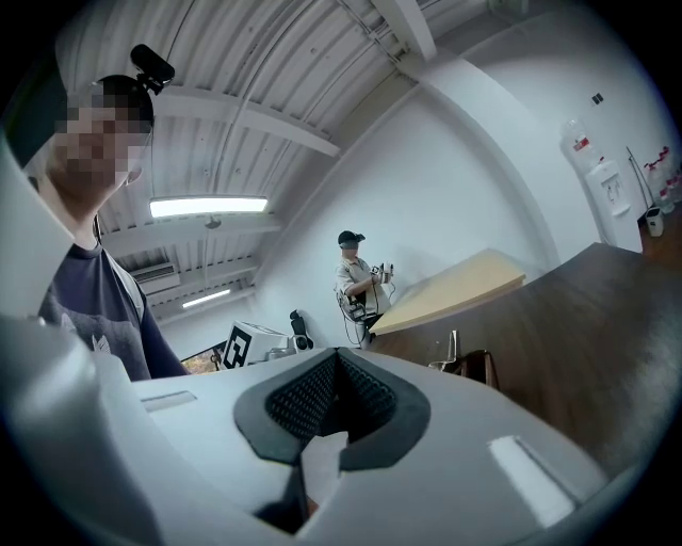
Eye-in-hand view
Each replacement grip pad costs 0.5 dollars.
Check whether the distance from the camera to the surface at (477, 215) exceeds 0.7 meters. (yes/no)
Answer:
Yes.
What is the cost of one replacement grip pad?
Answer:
0.5 dollars
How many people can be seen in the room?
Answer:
Two
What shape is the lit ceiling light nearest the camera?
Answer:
A long rectangle
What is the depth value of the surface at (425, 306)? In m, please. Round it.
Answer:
The z-distance from the camera to the surface at (425, 306) is 0.9 meters.
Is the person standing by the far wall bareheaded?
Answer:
No
